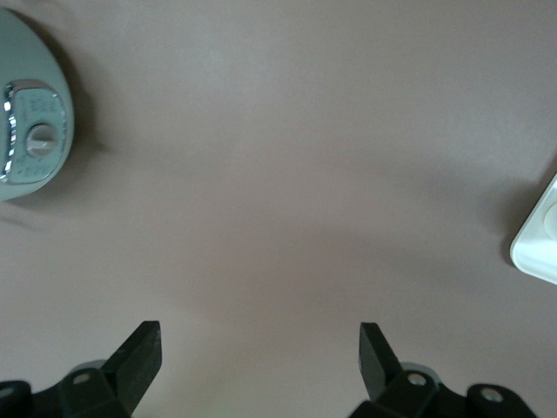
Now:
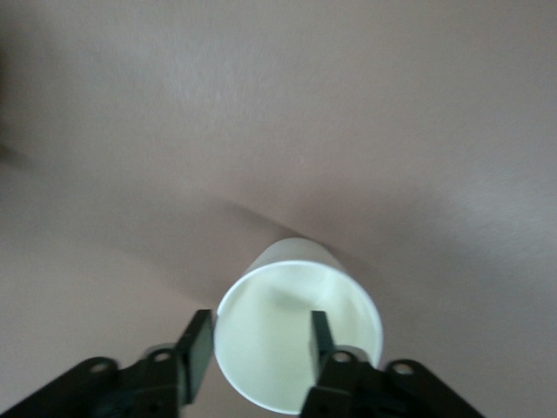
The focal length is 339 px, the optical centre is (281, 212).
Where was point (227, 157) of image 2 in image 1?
[206, 133]
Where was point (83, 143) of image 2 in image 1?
[136, 136]
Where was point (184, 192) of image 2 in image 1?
[188, 154]
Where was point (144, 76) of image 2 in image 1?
[160, 98]
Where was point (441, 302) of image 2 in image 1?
[326, 195]
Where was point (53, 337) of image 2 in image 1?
[136, 238]
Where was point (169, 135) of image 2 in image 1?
[176, 126]
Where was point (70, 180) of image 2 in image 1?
[133, 155]
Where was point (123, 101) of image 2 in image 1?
[152, 112]
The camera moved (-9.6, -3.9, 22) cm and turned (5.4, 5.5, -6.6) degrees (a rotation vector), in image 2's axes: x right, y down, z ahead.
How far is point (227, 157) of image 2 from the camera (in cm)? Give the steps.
Match in image 1: (206, 133)
Lens distortion: small
Corrected for the turn = (206, 133) rotated by (-5.4, -5.5, 6.6) degrees = (181, 155)
Parallax in x = 181 − 227 = -46 px
Pixels from centre = 181 − 281 = -100 px
Depth = (focal length × move right − pixels from centre × move ahead) ÷ parallax = (339 × (-9.6) − (-100) × 22) ÷ (-46) = (-3254.4 − (-2200)) ÷ (-46) = -1054.4 ÷ (-46) = 22.9 cm
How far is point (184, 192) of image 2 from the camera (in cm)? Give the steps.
Match in image 1: (188, 154)
Lens distortion: small
Corrected for the turn = (188, 154) rotated by (-5.4, -5.5, 6.6) degrees = (159, 173)
Parallax in x = 159 − 184 = -25 px
Pixels from centre = 159 − 281 = -122 px
Depth = (focal length × move right − pixels from centre × move ahead) ÷ parallax = (339 × (-9.6) − (-122) × 22) ÷ (-25) = (-3254.4 − (-2684)) ÷ (-25) = -570.4 ÷ (-25) = 22.8 cm
